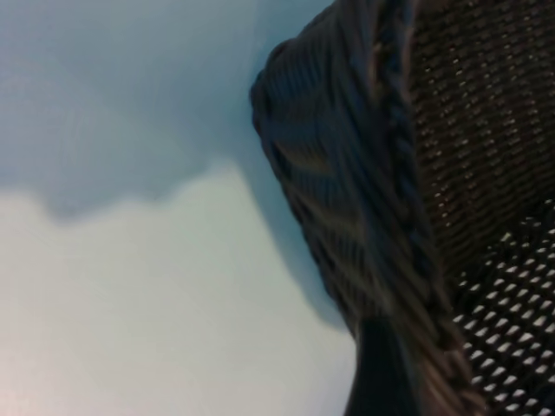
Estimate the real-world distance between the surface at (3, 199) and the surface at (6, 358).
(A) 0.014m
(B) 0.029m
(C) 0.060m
(C)

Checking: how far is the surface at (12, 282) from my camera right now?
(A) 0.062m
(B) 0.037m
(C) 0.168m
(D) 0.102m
(C)

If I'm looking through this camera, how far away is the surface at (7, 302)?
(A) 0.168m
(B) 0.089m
(A)

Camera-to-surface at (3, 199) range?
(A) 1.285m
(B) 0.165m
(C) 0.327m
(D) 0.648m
(B)

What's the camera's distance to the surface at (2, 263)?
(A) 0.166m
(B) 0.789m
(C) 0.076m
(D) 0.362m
(A)

